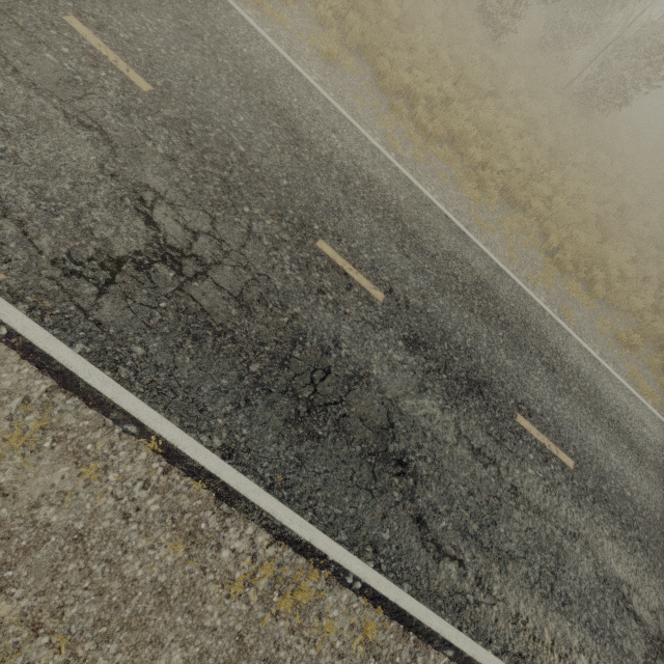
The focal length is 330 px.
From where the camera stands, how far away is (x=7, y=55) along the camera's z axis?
440 cm

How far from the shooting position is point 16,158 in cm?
404

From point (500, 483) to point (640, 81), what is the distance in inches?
743

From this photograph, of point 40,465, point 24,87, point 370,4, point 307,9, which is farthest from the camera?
point 370,4

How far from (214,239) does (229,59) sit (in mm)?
4140

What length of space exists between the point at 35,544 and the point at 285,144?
258 inches

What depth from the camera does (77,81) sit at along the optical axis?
471cm

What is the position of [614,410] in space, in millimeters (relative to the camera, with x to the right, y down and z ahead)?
(6906, 1913, 8109)

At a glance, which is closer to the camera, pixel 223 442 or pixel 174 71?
pixel 223 442

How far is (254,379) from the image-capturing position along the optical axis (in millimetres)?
4414

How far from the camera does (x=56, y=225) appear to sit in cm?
399

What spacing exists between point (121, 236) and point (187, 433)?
104 inches

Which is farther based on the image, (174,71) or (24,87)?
(174,71)

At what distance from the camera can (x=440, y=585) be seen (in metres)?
4.61

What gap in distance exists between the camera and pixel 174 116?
5.24 m

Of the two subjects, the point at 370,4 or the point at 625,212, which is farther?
the point at 625,212

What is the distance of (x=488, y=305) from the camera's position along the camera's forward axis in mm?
7266

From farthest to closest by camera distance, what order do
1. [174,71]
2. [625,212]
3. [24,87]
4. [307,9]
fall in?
[625,212], [307,9], [174,71], [24,87]

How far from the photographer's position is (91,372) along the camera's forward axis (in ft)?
12.1

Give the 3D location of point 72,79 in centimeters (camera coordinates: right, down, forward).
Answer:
(-367, -356, 468)

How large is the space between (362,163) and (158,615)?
7846 mm

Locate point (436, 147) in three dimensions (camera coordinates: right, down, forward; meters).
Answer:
(2.83, -4.99, 9.00)

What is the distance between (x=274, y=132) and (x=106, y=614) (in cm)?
715
